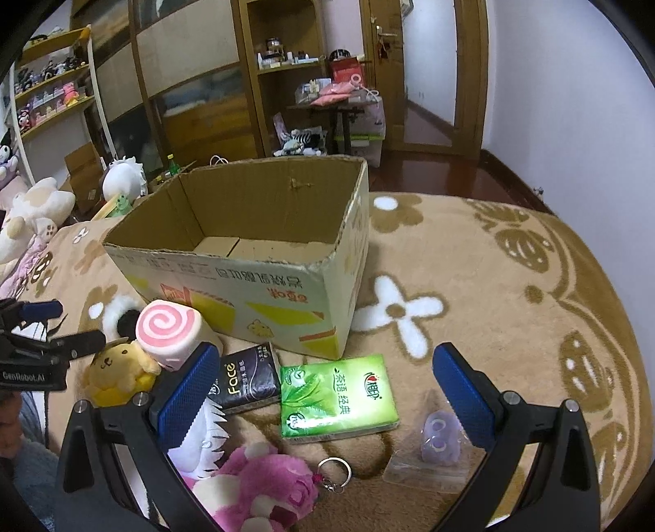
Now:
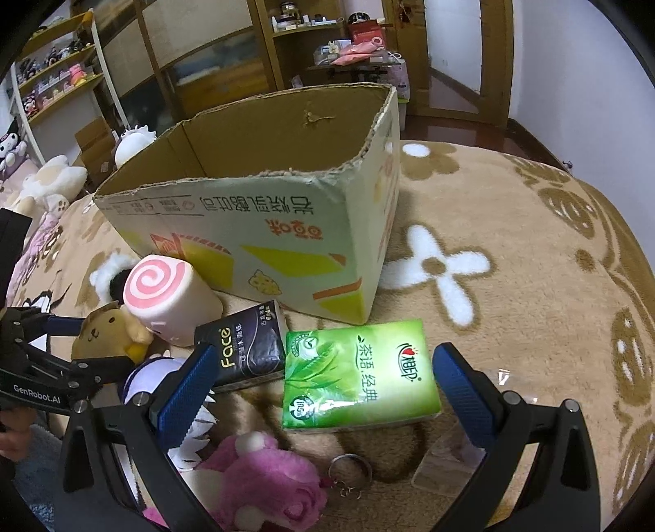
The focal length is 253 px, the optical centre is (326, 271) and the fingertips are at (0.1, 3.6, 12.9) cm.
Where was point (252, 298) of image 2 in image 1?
[249, 340]
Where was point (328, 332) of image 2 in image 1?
[312, 366]
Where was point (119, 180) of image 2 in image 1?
[124, 227]
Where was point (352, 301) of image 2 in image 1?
[329, 343]
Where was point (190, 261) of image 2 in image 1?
[197, 308]
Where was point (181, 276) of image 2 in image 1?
[191, 322]
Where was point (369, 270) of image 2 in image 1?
[342, 321]
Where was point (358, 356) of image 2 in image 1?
[335, 382]
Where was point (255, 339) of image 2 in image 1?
[256, 372]
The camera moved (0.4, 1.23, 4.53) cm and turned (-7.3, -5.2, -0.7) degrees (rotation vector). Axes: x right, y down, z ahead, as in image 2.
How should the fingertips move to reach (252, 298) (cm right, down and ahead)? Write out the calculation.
Match in image 1: (249, 340)
Lens distortion: too large to triangulate
Depth ≈ 18.1 cm
Right of the camera ≈ -5.5 cm
Down from the camera ≈ 2.0 cm
Offset = (right, down, depth) - fingertips = (-5.5, 2.0, 18.1) - (0.1, 3.6, 12.9) = (-5.6, -1.6, 5.2) cm
Would closing now pinch that exact spot? no
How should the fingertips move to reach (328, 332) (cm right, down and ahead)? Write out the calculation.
Match in image 1: (312, 366)
Lens distortion: small
Corrected for the turn = (312, 366) rotated by (7.3, 5.2, 0.7) degrees = (334, 331)
Parallax in x = 334 - 328 = 6 px, too small to triangulate
Depth ≈ 12.6 cm
Right of the camera = (x - centre x) × depth / focal length = (328 - 326) × 12.6 / 253 = 0.1 cm
Down from the camera = (y - centre y) × depth / focal length = (332 - 271) × 12.6 / 253 = 3.0 cm
Offset = (right, down, depth) - fingertips = (0.1, 3.0, 12.6) - (0.1, 3.6, 12.9) = (0.0, -0.6, -0.3) cm
Would closing now pinch that exact spot? yes
